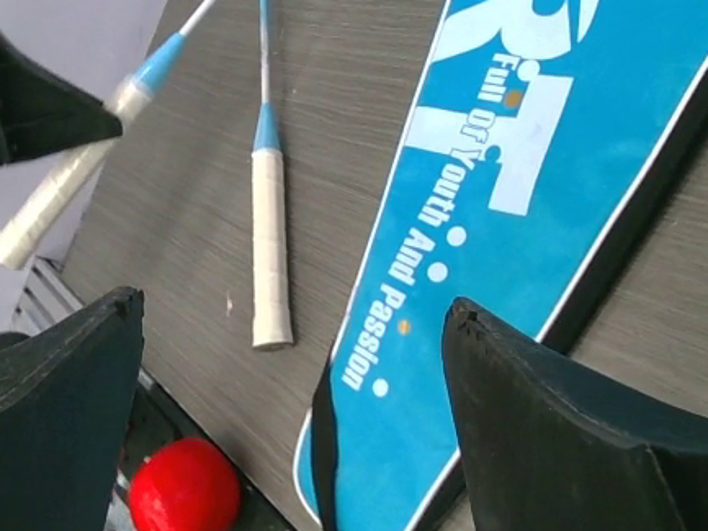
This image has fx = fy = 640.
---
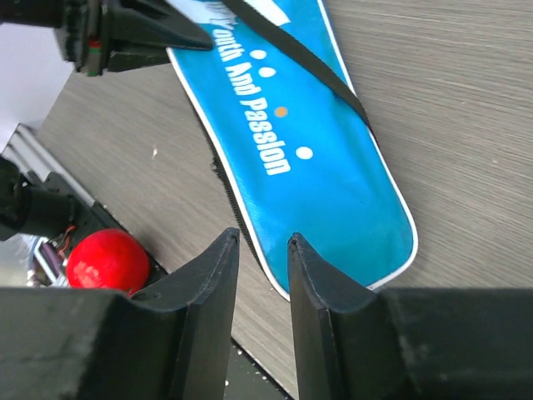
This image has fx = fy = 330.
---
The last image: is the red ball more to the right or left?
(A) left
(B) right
A
